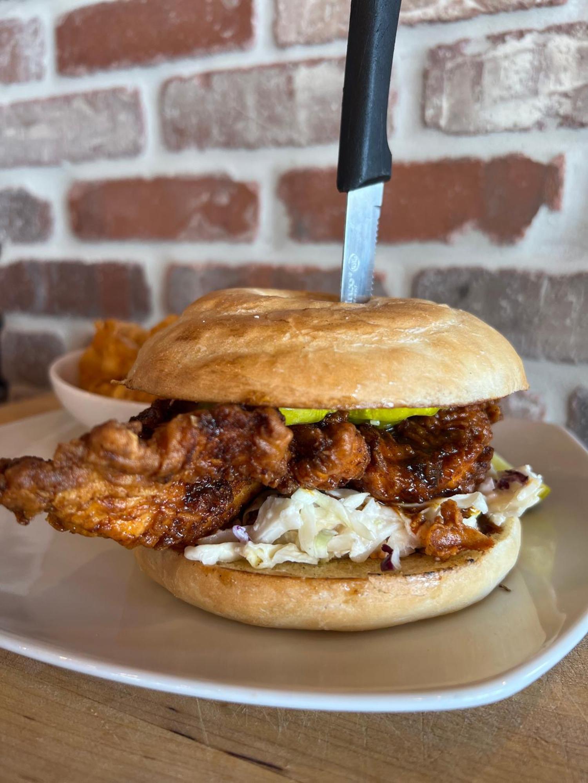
- Distance of the toasted bun at (326,354) from the lens in mm?
- approximately 281 mm
- Give me the depth of the shredded cabbage at (353,521). Give it in mm.
- approximately 303 mm
- What's the end-to-end length of the shredded cabbage at (353,521) in mm?
- approximately 112 mm
- how far is the toasted bun at (326,354) from the shredded cabbage at (353,521) in real life
Give it in mm.
- approximately 57 mm
- How long is the bottom bun at (335,587) in reality in mm?
- approximately 107 mm
